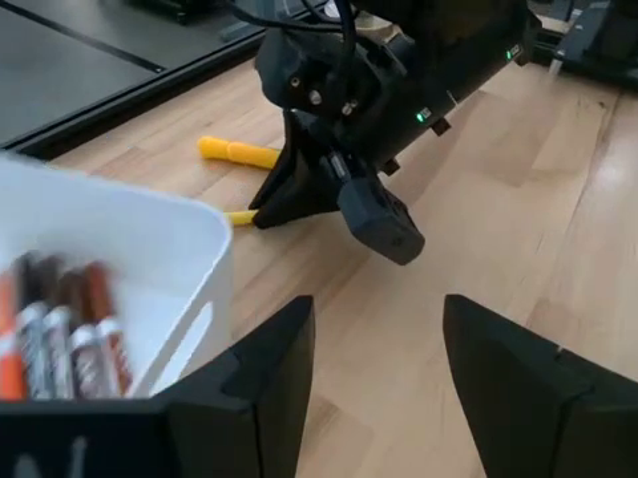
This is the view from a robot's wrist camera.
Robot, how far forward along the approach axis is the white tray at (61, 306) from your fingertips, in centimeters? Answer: 12.3 centimeters
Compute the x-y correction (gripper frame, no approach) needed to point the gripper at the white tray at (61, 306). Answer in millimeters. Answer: left 174 millimeters and down 63 millimeters
